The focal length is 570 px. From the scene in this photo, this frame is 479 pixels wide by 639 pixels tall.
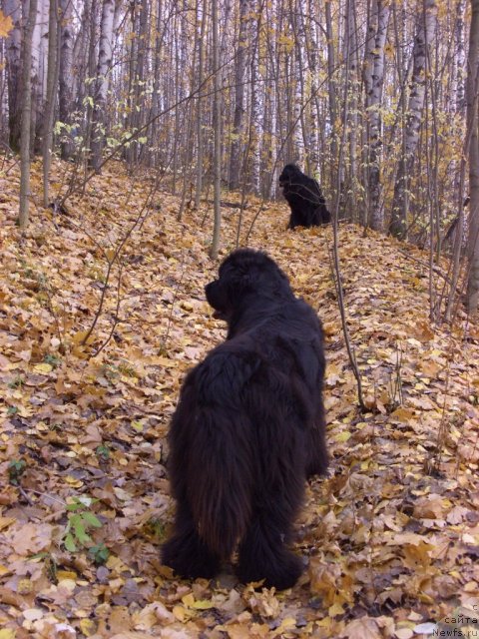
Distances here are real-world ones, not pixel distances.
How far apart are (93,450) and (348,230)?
9.50 m

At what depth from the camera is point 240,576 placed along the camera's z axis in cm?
306

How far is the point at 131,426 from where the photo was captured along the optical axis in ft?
15.0

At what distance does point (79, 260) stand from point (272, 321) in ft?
14.2

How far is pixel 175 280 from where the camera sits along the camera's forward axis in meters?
8.34

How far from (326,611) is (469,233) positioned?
5.82 meters

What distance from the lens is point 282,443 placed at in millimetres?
3018

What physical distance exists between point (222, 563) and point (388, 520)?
0.98 meters

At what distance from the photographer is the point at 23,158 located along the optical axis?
6969mm

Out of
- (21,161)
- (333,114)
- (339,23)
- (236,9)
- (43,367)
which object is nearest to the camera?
(43,367)

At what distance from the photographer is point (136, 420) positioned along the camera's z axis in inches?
183

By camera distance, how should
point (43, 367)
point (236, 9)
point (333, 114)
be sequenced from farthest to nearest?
point (236, 9) > point (333, 114) > point (43, 367)

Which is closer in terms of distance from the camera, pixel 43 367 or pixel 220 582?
pixel 220 582

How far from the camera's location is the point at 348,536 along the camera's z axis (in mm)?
3281

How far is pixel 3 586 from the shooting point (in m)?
2.59

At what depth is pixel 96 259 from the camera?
7.80 m

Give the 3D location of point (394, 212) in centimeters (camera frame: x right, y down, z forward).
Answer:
(336, -232, 1238)

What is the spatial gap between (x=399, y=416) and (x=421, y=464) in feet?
2.24

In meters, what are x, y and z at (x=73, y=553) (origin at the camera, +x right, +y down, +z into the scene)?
(-0.89, 1.25, 3.05)

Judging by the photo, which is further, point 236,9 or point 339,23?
point 236,9

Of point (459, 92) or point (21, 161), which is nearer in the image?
point (21, 161)

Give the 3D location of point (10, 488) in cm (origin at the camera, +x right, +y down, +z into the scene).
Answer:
(-135, 100, 338)

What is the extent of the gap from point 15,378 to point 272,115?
24.5 meters
